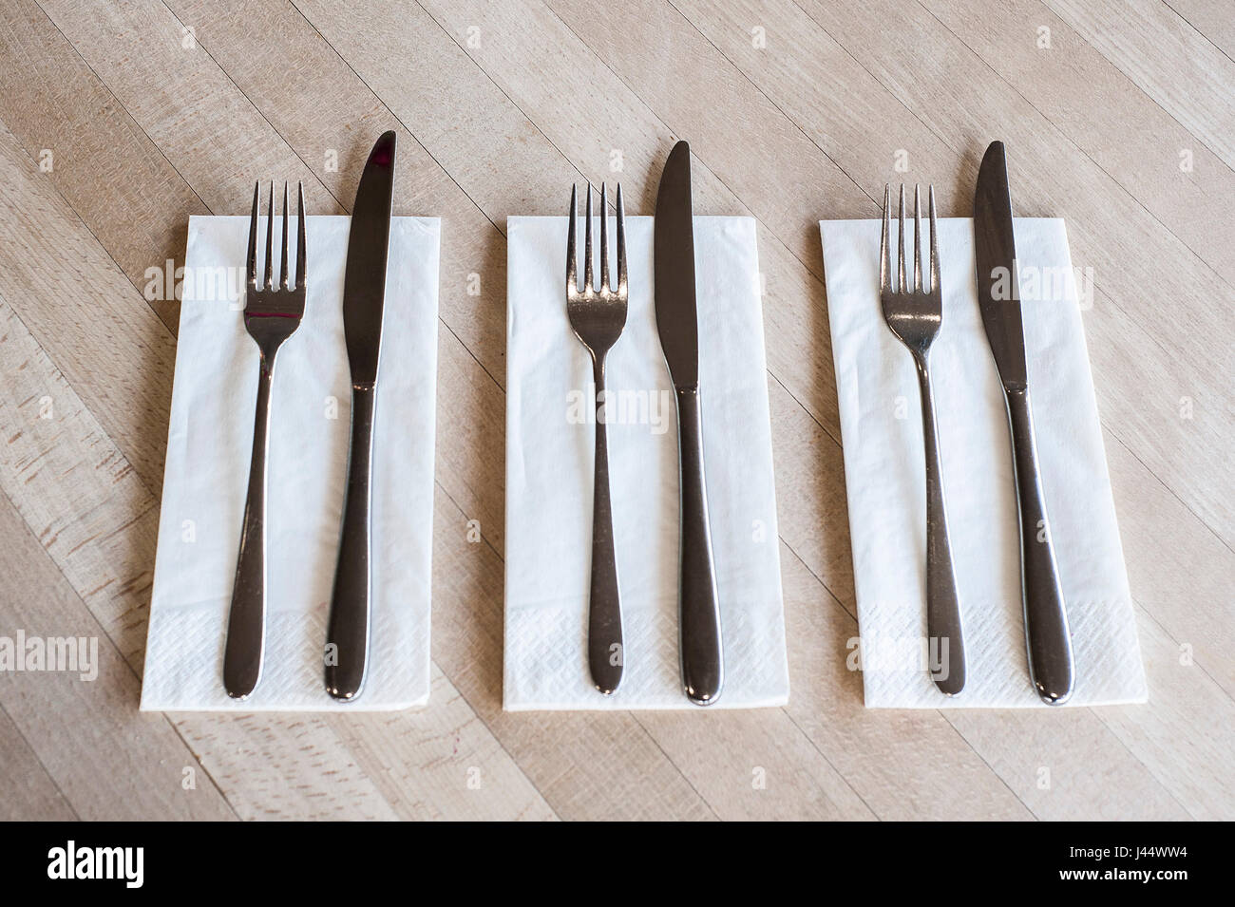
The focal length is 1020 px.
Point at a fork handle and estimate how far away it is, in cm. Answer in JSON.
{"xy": [251, 560], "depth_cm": 37.8}
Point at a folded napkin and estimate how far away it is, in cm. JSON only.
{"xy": [294, 477], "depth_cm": 39.3}
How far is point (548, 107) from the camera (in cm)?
47.1
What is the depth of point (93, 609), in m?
0.382
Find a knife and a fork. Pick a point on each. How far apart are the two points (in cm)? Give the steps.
Knife: pixel (361, 428), depth ≈ 39.4 cm
Fork: pixel (268, 337), depth ≈ 41.1 cm
Offset across the image ≈ 5.6 cm
Depth offset = 41.1 − 39.4 = 1.7 cm
Total distance = √(offset across the image² + depth offset²) = √(5.6² + 1.7²) = 5.9 cm
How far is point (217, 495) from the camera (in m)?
0.390
